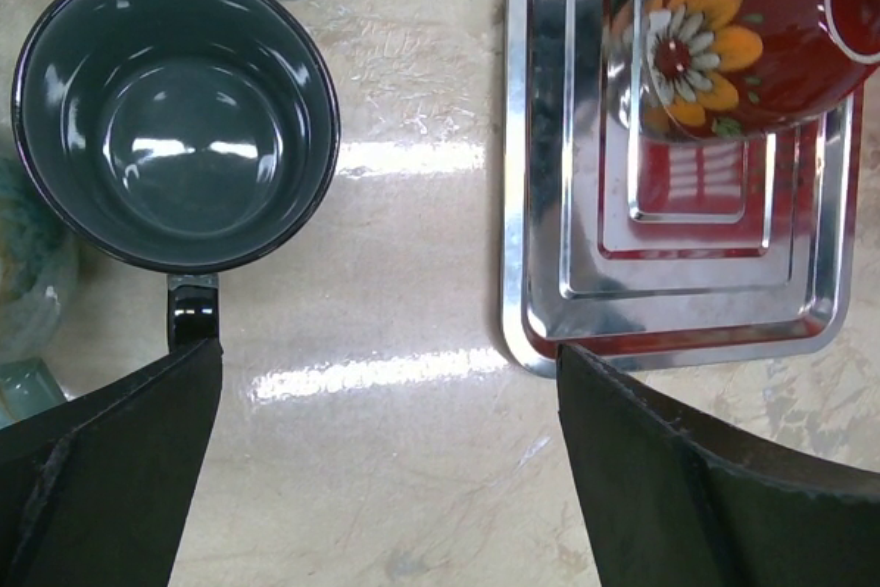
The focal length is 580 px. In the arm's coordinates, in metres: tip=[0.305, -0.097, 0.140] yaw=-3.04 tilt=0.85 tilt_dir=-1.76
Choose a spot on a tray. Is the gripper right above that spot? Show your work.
Tray: pixel (655, 255)
Spot straight below the gripper: (313, 301)
Gap right in the picture ≈ 0.198 m
Gap up in the picture ≈ 0.020 m
Picture right, in the arm's axes = (cos(yaw), sin(yaw)) = (cos(-3.04), sin(-3.04)) = (-0.995, -0.101)
Picture up, in the arm's axes = (-sin(yaw), cos(yaw)) = (0.101, -0.995)
Move = gap right × picture right + gap up × picture up = 0.198 × (-0.995, -0.101) + 0.020 × (0.101, -0.995) = (-0.195, -0.040) m
New position = tip + move = (0.305, -0.097) + (-0.195, -0.040) = (0.110, -0.137) m
Distance to move = √((-0.195)² + (-0.040)²) = 0.199 m
Lined up (within 0.02 m)? 0.199 ≥ 0.02, so no
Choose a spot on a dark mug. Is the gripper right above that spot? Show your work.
Dark mug: pixel (178, 121)
Spot straight below the gripper: (313, 301)
Gap right in the picture ≈ -0.057 m
Gap up in the picture ≈ 0.077 m
Picture right, in the arm's axes = (cos(yaw), sin(yaw)) = (cos(-3.04), sin(-3.04)) = (-0.995, -0.101)
Picture up, in the arm's axes = (-sin(yaw), cos(yaw)) = (0.101, -0.995)
Move = gap right × picture right + gap up × picture up = -0.057 × (-0.995, -0.101) + 0.077 × (0.101, -0.995) = (0.064, -0.071) m
New position = tip + move = (0.305, -0.097) + (0.064, -0.071) = (0.369, -0.168) m
Distance to move = √(0.064² + (-0.071)²) = 0.096 m
Lined up (within 0.02 m)? 0.096 ≥ 0.02, so no
